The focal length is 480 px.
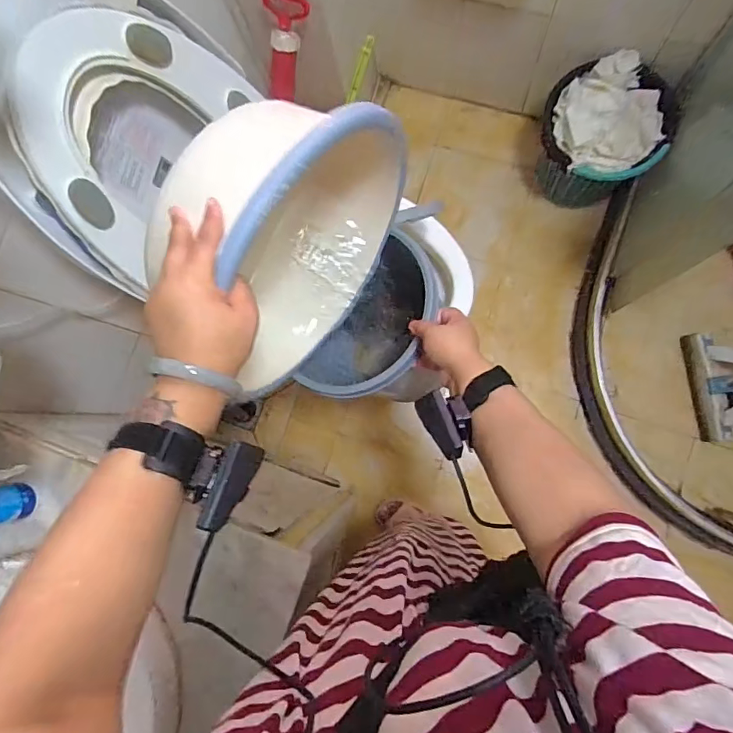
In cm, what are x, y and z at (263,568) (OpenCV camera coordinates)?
(-13.9, 27.2, 65.2)

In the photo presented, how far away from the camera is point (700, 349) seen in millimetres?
1296

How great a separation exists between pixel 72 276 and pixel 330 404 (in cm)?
73.8

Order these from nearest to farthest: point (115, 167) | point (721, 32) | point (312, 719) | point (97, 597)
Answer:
point (97, 597), point (312, 719), point (115, 167), point (721, 32)

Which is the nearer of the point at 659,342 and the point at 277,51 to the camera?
the point at 277,51

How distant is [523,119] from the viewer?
138.2 centimetres

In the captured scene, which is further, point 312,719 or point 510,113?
point 510,113

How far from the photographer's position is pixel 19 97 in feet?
1.763

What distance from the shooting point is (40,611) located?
0.871 ft

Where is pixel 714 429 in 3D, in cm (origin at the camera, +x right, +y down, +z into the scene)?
(91.9, 16.6, 128.0)

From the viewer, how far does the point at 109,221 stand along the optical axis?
25.50 inches

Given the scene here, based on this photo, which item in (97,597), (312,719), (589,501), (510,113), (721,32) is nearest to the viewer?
(97,597)

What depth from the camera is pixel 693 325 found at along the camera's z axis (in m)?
1.416

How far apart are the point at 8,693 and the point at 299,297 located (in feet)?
1.748

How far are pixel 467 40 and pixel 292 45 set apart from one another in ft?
1.681

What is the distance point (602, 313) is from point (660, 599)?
112.4cm

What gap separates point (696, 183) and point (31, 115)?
1222 mm

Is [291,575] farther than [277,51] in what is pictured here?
No

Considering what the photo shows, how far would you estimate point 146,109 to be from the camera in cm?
72.0

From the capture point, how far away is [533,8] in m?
1.188

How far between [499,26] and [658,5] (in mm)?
354

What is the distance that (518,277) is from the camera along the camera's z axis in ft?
4.290

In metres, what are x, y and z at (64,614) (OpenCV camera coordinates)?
(-0.169, 0.139, 0.271)
